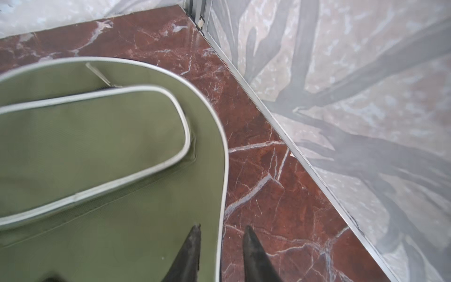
The TCP must translate sideways to align with the olive paddle cover at column 97, row 158, by 4.0 inches to the left.
Seen from the wrist camera, the olive paddle cover at column 97, row 158 sits off the gripper axis vertically, at 0.7 inches up.
In the gripper's forward direction, the gap from the tips to the olive paddle cover at column 97, row 158 measures 1.9 inches.
